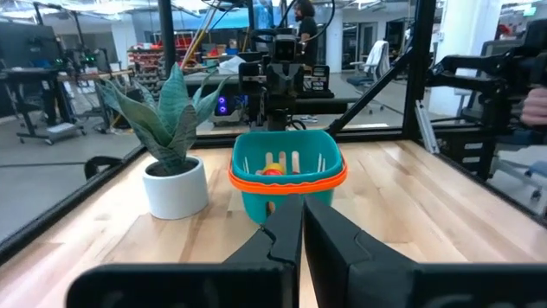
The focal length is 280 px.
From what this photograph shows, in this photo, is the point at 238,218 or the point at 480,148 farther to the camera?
the point at 480,148

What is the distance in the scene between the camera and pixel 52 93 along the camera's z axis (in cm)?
363.9

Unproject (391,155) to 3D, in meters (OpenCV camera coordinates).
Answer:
(0.284, 0.003, 0.669)

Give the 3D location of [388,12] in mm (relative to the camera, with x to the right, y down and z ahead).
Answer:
(1633, -2014, 3961)

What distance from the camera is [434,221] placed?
424mm

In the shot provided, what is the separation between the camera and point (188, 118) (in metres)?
0.422

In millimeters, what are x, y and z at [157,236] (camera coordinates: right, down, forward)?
(-170, 122, 411)

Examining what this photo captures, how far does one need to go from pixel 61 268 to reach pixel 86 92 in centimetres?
449.0

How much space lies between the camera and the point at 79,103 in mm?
3999

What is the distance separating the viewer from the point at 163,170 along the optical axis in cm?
47.0

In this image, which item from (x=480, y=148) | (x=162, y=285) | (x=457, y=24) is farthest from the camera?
(x=457, y=24)

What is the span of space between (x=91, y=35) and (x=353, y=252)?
17.317 ft

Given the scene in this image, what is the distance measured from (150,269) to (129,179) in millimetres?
637

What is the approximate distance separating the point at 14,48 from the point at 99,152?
1.906 metres

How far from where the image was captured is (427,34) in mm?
669

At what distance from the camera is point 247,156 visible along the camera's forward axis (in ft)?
1.736

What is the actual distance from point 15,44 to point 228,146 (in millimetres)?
4258

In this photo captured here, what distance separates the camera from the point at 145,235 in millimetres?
412

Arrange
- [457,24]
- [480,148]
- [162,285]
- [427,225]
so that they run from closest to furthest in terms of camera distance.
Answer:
[162,285], [427,225], [480,148], [457,24]

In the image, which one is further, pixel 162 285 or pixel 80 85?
pixel 80 85

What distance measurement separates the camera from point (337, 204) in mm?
479

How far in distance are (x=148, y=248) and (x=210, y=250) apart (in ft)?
0.286

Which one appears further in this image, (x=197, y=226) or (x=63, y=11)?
(x=63, y=11)
